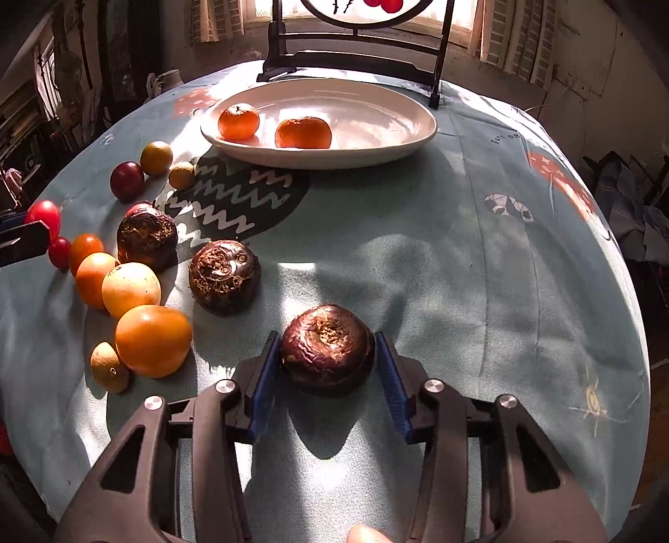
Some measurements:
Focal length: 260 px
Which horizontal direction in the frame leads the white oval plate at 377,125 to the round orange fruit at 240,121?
left
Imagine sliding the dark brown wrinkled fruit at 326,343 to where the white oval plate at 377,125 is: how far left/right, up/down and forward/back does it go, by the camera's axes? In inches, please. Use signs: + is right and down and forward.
[+2.2, -8.0, +6.2]
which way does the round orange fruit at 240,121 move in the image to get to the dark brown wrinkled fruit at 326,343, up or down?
down
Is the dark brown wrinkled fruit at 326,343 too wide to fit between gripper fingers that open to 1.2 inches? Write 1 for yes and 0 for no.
1
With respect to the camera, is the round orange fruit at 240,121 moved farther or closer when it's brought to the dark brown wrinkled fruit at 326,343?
closer
